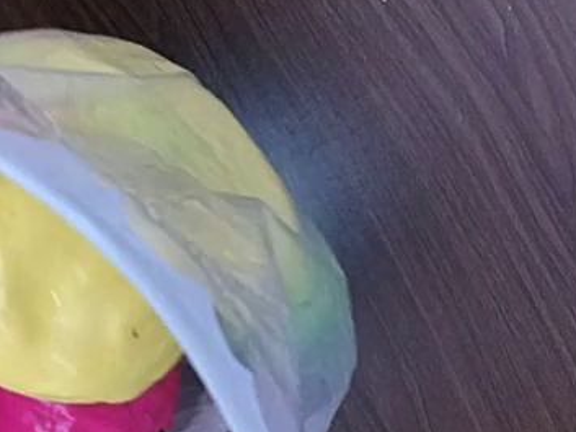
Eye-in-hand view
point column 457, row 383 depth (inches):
13.1
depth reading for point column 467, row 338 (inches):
13.1
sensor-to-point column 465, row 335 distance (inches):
13.1
